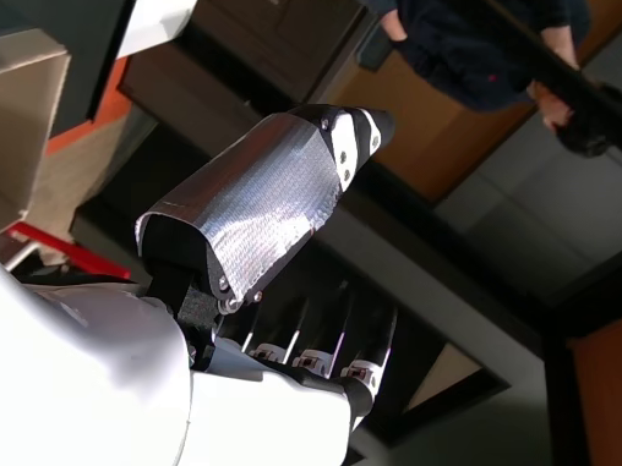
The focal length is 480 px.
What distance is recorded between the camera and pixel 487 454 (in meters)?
2.432

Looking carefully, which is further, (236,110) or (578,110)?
(236,110)

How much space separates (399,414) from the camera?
9.091 feet

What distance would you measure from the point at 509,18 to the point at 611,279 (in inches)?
76.30

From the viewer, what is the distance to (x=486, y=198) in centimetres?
212.8

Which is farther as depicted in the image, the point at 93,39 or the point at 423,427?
the point at 423,427

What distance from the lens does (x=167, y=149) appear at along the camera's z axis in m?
2.485

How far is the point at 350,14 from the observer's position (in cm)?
165.8

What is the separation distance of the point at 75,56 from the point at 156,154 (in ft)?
6.813

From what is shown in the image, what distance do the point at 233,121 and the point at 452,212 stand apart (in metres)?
1.059

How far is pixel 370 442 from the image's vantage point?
263.6cm

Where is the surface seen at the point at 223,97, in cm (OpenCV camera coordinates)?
(-35.8, -55.4, 193.2)

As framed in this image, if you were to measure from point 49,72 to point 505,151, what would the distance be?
6.394ft

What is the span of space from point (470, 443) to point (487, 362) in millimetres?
545

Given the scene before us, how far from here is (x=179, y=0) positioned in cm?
64.6

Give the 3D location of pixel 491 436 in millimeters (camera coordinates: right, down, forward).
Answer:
(875, 988, 2370)

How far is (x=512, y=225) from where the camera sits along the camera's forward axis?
2150 mm

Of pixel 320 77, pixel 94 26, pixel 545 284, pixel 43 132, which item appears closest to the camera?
pixel 43 132

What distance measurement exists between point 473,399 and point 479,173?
1065 millimetres

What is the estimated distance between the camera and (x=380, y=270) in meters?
2.083

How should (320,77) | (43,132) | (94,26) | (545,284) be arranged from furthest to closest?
1. (545,284)
2. (320,77)
3. (94,26)
4. (43,132)

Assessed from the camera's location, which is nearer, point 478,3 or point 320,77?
point 478,3

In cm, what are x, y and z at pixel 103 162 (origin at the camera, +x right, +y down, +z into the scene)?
(-112.7, -38.6, 254.6)
